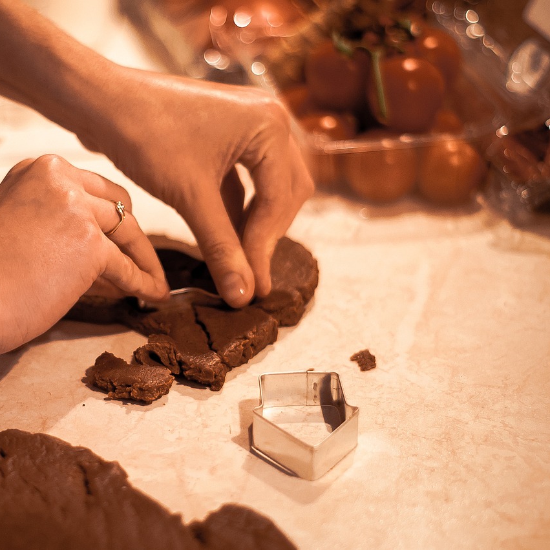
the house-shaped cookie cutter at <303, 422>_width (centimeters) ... 5
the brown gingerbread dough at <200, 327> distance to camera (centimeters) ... 51
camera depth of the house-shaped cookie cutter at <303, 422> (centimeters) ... 47
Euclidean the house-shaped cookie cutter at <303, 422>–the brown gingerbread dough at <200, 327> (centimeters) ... 8
